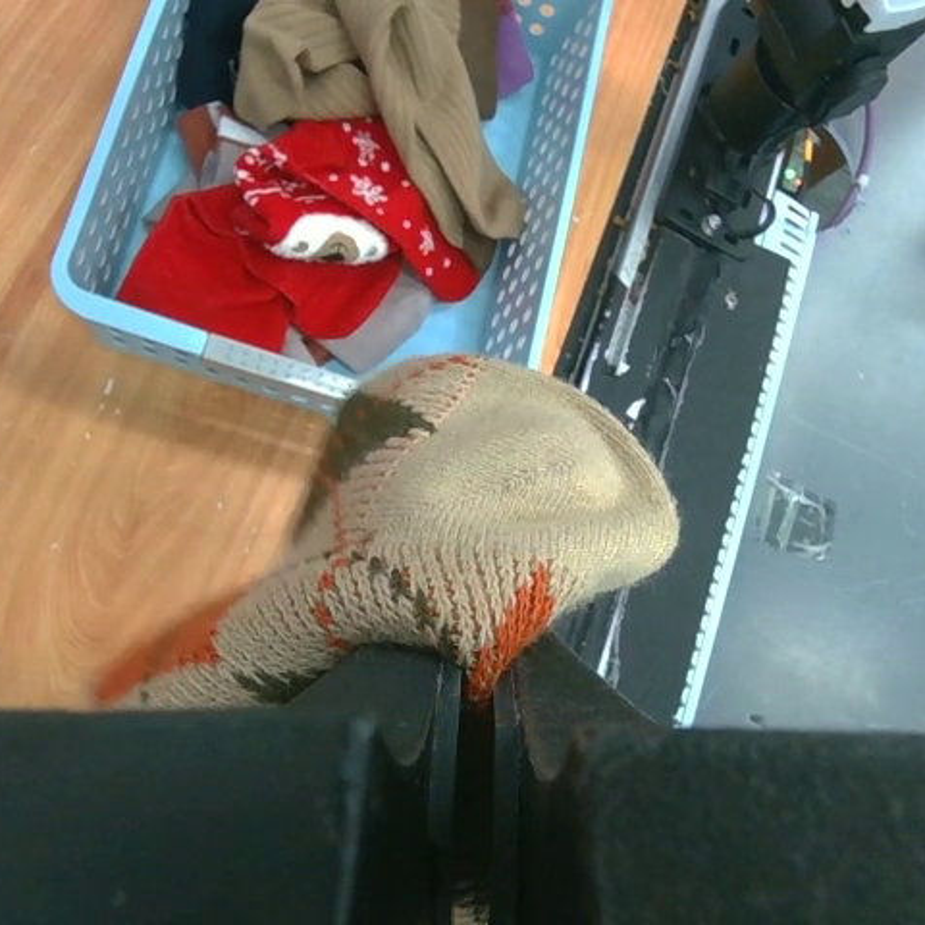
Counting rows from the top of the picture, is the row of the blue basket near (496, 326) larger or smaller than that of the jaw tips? The row number is smaller for the blue basket near (496, 326).
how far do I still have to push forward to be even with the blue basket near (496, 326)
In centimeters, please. 26.8 centimeters more.
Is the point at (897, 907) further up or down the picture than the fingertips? The point at (897, 907) is further down in the picture.
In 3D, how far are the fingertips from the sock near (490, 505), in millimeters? The gap is 47 millimeters.
